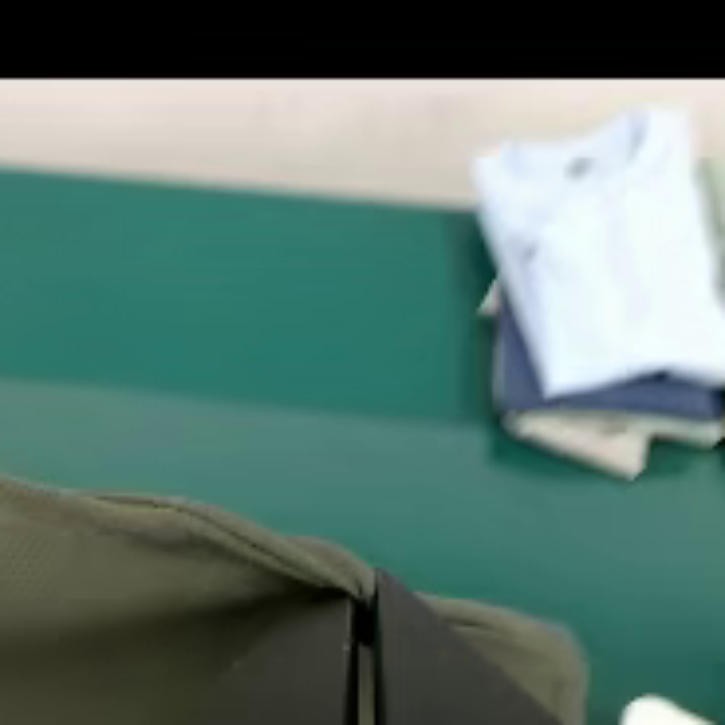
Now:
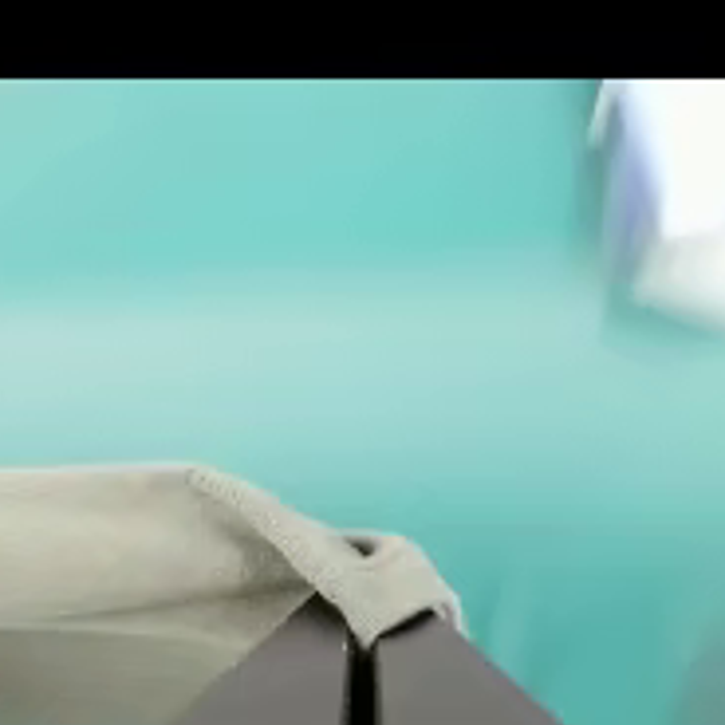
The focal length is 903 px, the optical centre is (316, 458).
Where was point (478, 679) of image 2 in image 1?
on the gripper
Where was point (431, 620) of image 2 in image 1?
on the gripper
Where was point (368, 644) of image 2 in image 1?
on the gripper
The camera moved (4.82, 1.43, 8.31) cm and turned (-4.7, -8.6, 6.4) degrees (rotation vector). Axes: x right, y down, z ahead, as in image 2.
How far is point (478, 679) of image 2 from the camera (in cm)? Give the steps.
Same point in image 1: it moves with the camera, so can't triangulate
Depth ≈ 12.1 cm
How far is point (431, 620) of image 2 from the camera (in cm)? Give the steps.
Same point in image 1: it moves with the camera, so can't triangulate
Depth ≈ 14.3 cm
